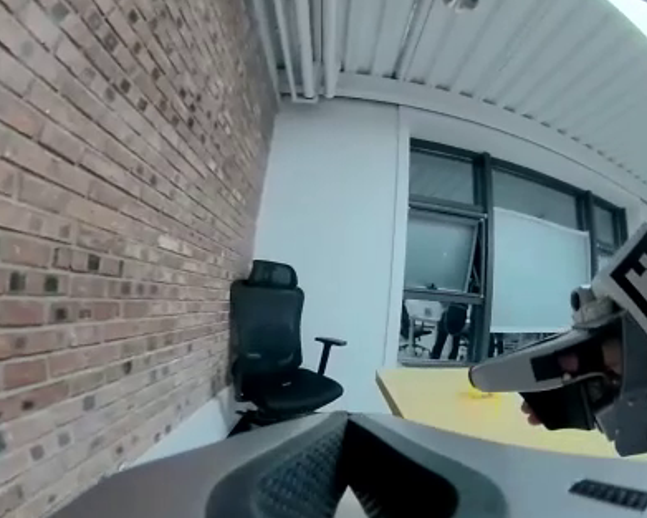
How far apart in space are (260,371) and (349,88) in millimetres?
2348

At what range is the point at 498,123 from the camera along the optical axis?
199.7 cm

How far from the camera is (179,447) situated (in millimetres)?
788

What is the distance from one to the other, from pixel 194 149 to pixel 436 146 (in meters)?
2.363

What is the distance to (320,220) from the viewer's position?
1.905 m

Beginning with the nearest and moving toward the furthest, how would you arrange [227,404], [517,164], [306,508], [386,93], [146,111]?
[306,508] → [146,111] → [227,404] → [386,93] → [517,164]

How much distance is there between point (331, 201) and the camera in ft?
6.343

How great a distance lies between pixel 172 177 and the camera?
835mm

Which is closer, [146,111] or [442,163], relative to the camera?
[146,111]

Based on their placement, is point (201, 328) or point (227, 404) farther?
point (227, 404)

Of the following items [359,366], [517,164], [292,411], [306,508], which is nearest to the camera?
[306,508]

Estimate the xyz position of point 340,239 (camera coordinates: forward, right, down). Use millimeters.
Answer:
(1878, 123, -151)

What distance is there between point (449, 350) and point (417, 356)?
34.0cm

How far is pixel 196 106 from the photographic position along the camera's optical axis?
89.4cm

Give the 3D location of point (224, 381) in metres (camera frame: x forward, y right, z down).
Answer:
(1.361, -0.616, 0.726)

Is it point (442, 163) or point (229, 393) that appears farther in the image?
point (442, 163)

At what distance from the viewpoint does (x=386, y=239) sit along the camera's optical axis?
1.878m

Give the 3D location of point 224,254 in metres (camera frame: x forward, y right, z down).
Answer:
(1.355, -0.548, -0.035)

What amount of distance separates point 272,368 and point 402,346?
1.258 metres

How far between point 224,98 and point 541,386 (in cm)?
146.3

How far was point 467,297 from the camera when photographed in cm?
211.4

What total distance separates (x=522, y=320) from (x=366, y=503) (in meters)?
2.880

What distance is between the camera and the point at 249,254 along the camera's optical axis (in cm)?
177.8
